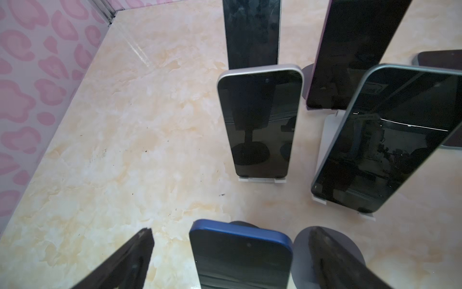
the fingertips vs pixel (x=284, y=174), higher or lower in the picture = Lower
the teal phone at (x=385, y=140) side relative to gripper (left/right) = Right
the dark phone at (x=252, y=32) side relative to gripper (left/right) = Right
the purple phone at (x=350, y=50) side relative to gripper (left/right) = Right
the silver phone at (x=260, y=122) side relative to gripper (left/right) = Right
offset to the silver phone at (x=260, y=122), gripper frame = Right: 32 millimetres; up: 34 millimetres; forward: 90 millimetres
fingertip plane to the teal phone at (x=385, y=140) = 66 millimetres
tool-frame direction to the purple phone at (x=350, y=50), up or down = Up
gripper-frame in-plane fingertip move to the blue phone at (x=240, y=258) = Right: 8 millimetres; down: 29 millimetres
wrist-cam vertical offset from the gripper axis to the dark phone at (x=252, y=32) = Up: 115 millimetres
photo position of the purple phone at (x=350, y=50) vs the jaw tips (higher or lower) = Higher
